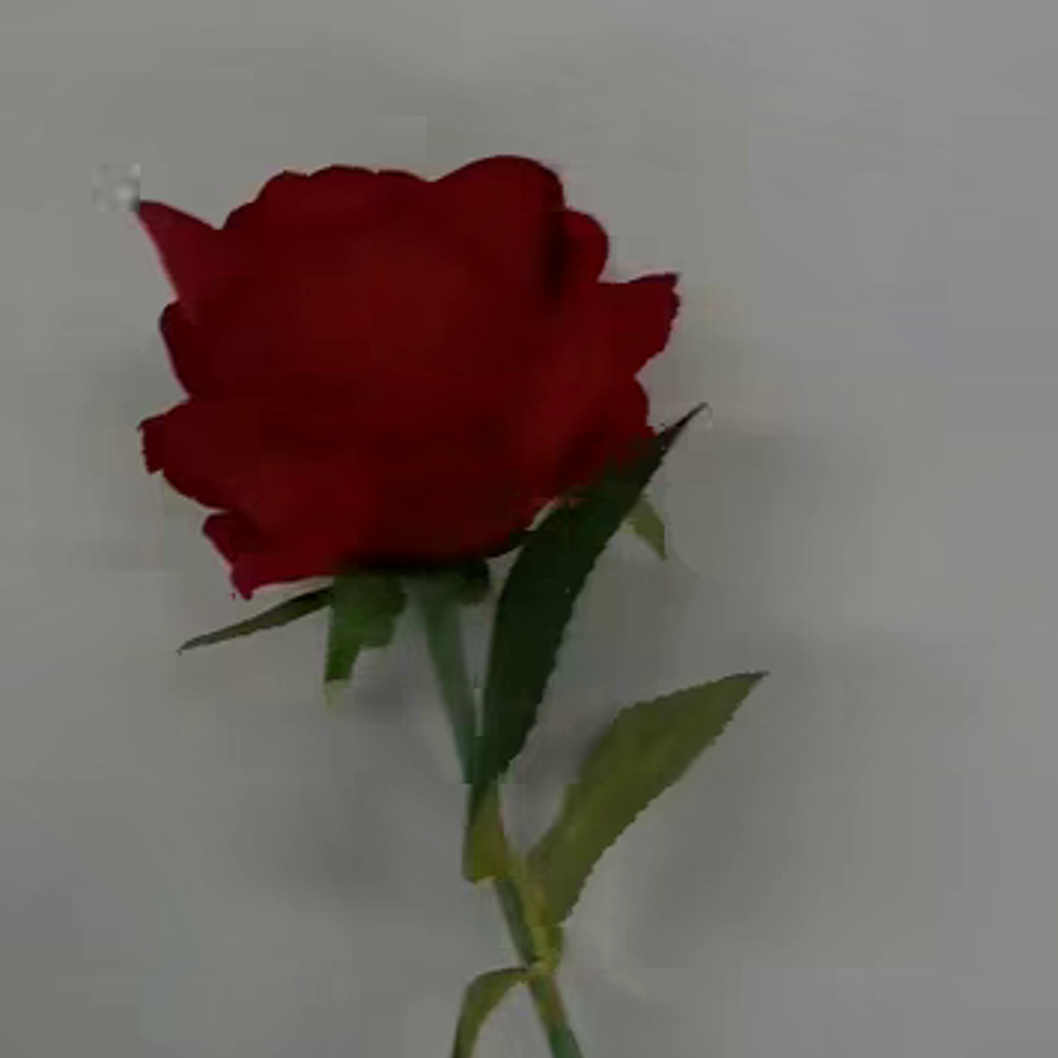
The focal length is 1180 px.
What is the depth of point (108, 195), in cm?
24.0
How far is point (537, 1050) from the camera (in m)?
0.229
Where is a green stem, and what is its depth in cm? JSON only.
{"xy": [442, 624], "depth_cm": 22.8}
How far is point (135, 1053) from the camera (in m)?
0.245
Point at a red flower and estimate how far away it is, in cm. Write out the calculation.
Location: (338, 371)
Edges: (188, 395), (671, 319)
Span in pixels = √((671 - 188)² + (395 - 319)²) = 489 px
Real span ≈ 7.2 cm
Depth = focal length × real span / span in pixels = 1180 × 7.2 / 489 = 17.4 cm
